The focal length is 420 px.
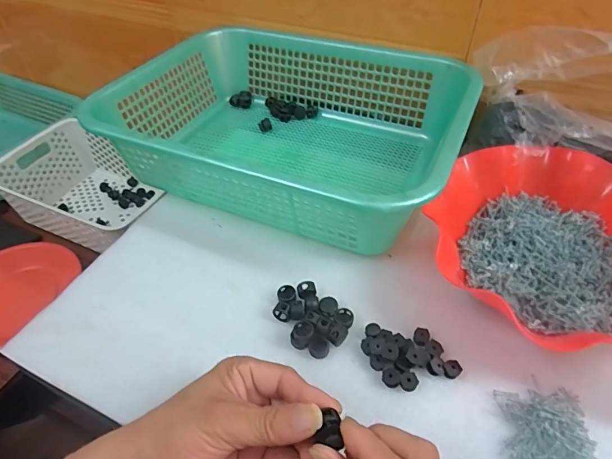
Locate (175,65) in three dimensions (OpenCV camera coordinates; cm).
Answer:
(-17.4, -21.9, 55.8)

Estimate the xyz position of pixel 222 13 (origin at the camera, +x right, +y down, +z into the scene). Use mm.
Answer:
(-124, -322, 624)

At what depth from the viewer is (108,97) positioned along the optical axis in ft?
1.557

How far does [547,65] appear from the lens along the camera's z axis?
0.445 m

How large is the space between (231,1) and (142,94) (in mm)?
205

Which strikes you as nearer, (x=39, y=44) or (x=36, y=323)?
(x=36, y=323)

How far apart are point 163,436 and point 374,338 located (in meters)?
0.176

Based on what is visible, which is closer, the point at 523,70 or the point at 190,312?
the point at 190,312

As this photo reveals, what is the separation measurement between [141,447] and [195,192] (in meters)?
0.267

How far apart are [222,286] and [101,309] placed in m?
0.114

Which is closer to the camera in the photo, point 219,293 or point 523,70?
point 219,293

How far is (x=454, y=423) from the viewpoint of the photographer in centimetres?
30.9

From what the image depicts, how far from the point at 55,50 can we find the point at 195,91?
0.735 meters

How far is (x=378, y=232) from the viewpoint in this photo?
1.250 ft

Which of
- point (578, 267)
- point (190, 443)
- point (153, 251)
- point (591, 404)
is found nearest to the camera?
point (190, 443)

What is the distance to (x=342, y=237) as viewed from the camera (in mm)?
400

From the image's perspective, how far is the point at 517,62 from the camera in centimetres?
45.1

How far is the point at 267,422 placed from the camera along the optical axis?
9.69 inches

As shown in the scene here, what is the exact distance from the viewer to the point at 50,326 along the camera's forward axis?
14.82 inches

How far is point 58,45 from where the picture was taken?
107.3 cm

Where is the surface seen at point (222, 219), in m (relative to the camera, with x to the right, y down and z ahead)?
(-0.092, -0.011, 0.460)

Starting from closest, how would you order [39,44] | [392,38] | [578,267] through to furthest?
[578,267], [392,38], [39,44]

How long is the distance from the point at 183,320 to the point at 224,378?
0.405 feet
